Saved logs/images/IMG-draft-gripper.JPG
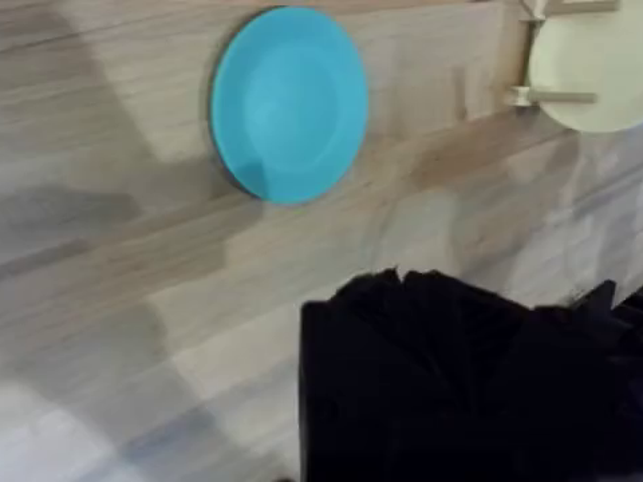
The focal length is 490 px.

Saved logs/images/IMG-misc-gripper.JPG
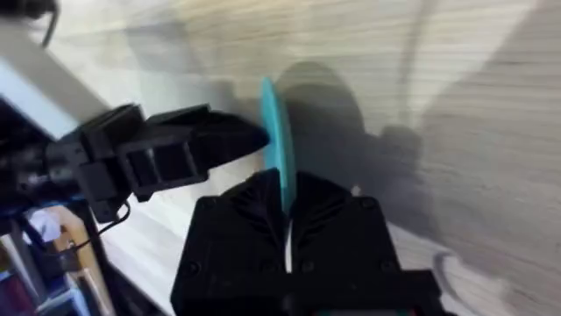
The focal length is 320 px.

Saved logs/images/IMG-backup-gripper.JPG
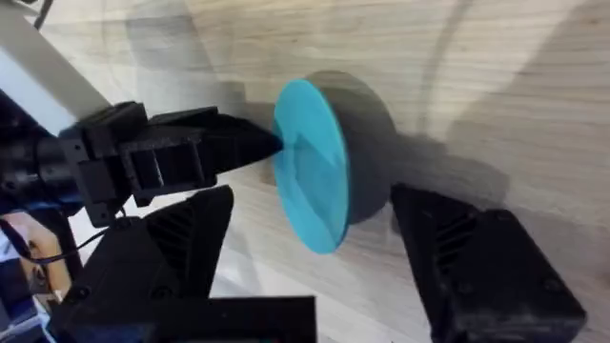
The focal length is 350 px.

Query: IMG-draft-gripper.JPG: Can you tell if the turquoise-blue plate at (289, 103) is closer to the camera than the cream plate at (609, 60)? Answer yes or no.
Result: yes
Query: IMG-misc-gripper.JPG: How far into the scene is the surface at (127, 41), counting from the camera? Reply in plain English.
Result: The surface at (127, 41) sits about 0.364m away.
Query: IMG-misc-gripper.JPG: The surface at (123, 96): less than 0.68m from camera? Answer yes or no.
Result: yes
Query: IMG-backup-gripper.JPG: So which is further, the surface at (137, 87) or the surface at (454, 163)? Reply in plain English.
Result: I think the surface at (137, 87).
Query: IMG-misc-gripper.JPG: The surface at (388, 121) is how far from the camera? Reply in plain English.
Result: Roughly 0.197m from the viewpoint.
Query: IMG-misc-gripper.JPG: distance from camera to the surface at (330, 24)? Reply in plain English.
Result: Somewhere near 0.199m.
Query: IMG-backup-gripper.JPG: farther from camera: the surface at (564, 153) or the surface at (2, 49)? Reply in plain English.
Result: The farther one is the surface at (2, 49).
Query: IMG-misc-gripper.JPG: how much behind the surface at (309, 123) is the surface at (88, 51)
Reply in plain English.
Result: Close to 0.203m.
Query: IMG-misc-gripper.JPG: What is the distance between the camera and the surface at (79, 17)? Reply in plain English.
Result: The camera is 0.423m from the surface at (79, 17).
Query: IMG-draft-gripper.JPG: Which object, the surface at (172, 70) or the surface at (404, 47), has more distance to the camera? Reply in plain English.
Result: Farther: the surface at (404, 47)
